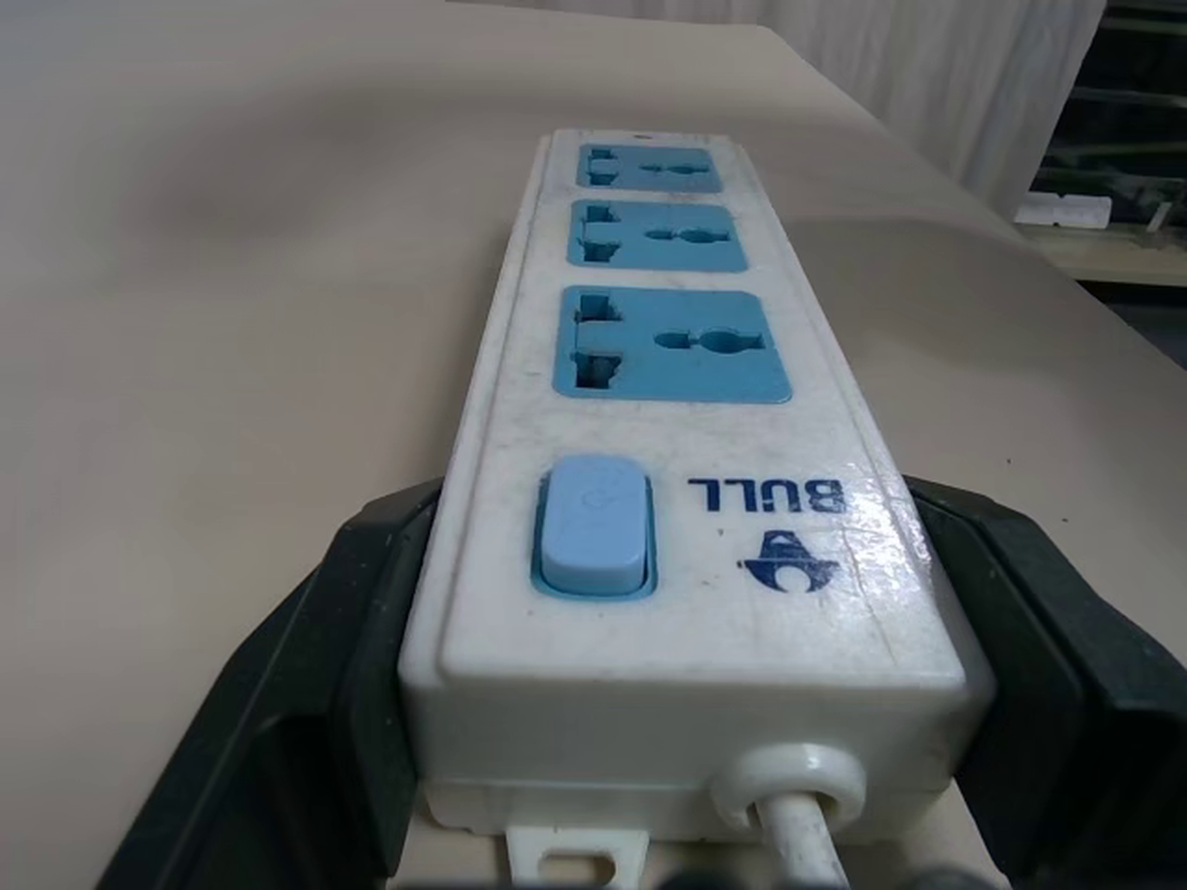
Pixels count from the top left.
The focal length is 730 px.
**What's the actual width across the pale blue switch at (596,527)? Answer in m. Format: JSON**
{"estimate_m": 0.011}

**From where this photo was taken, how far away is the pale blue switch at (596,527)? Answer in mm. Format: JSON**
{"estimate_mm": 76}

